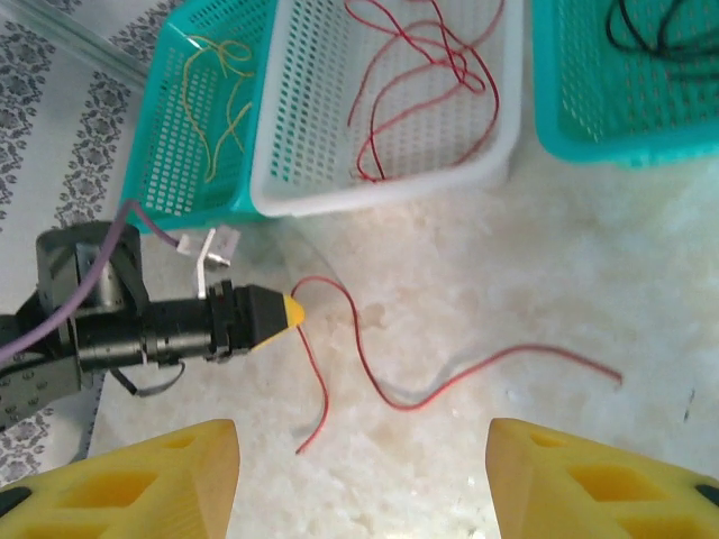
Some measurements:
In this camera frame, the fingers aim at the teal basket @ 610,106 once they move up.
The lateral correction needed for the teal basket @ 610,106 is to the right.
The axial distance from the jaws to the teal basket @ 610,106 is 310 millimetres.
